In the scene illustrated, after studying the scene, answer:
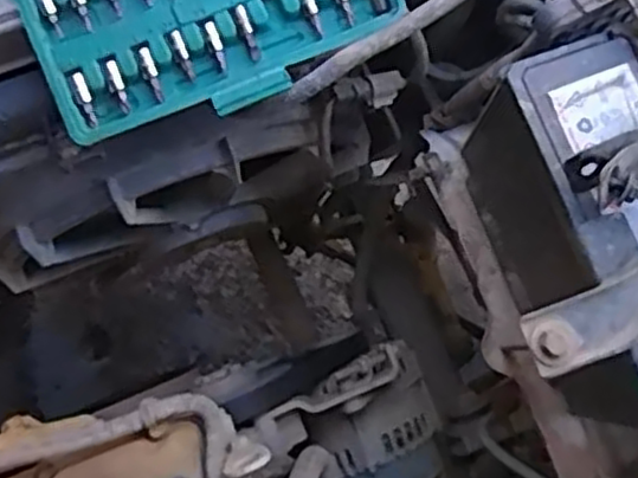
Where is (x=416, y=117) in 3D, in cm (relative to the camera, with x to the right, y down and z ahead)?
(10.4, -13.1, 84.6)

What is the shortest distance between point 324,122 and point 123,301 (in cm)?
92.2

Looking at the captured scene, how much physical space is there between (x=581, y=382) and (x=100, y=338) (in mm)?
1003

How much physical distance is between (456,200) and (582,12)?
240 mm

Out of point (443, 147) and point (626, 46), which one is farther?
point (443, 147)

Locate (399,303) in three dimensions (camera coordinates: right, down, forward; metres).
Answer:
(0.101, 0.076, 1.027)

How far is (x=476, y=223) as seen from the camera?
67.8 centimetres

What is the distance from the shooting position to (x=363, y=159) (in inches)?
28.84

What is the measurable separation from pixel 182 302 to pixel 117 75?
0.97m

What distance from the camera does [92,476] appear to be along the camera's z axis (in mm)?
573

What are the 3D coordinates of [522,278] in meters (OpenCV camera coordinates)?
(0.162, 0.029, 0.651)

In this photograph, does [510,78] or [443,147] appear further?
[443,147]

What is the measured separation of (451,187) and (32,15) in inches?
14.20

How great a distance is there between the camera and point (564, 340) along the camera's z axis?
0.45m

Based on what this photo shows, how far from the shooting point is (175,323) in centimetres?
144.7

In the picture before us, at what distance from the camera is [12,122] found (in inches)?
21.85

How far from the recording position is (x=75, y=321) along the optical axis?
58.50 inches

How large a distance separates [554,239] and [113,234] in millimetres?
346

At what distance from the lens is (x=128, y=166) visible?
0.58 metres

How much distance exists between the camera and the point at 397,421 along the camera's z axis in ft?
2.72
